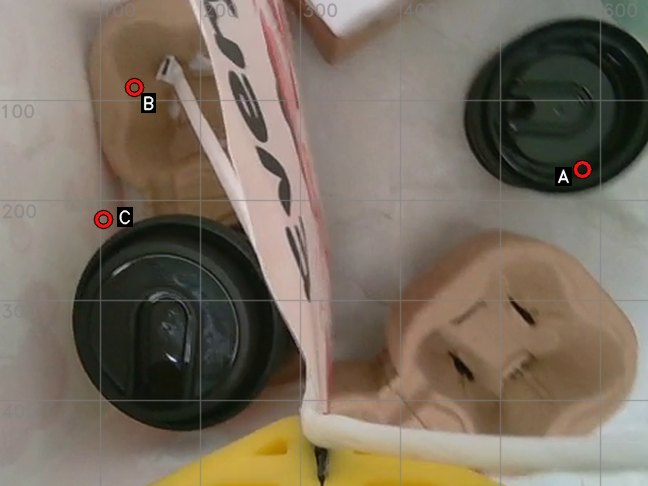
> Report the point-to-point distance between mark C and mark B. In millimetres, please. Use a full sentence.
Mark C and mark B are 78 millimeters apart.
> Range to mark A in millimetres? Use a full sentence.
Mark A has a depth from the camera of 304 millimeters.
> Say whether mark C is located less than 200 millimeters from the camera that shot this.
no
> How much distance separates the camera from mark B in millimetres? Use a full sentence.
The camera's distance to mark B comes out to 317 millimeters.
